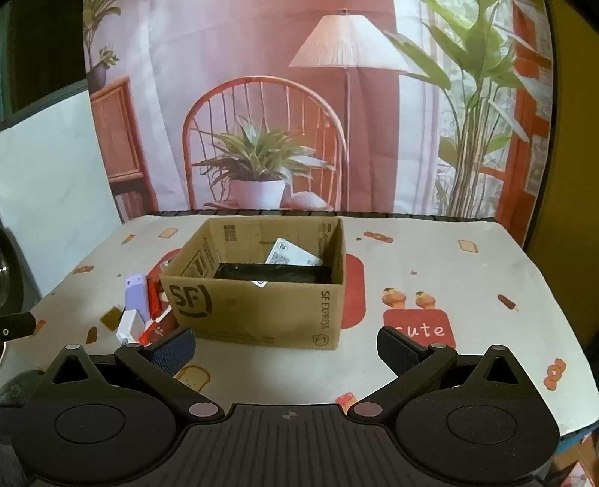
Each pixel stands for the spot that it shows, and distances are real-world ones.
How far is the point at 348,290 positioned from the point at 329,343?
0.124 meters

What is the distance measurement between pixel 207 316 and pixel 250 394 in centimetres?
10.6

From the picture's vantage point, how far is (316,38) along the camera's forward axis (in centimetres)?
43.9

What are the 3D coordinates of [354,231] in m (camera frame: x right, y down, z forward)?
(0.127, -0.062, 0.577)

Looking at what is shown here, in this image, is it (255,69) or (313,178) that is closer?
(255,69)

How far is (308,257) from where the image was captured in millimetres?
429

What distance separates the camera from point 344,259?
0.309 m

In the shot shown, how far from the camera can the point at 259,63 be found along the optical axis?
0.494 m

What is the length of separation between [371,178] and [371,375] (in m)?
0.467

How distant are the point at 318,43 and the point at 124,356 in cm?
61.6

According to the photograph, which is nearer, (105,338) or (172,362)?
(172,362)

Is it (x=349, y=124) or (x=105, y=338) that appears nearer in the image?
(x=105, y=338)

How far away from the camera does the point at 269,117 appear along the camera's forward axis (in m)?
0.573

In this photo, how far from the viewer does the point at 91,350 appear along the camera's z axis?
0.329m

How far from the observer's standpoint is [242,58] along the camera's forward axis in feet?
1.611

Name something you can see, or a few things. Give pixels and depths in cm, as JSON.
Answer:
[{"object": "table", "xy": [468, 284], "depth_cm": 40.5}, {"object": "white card", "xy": [292, 254], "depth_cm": 43.1}, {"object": "box", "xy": [258, 304], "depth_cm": 29.6}]

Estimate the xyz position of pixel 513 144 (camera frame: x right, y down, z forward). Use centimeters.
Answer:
(52.2, -27.9, 46.8)

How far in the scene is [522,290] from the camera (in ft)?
1.222
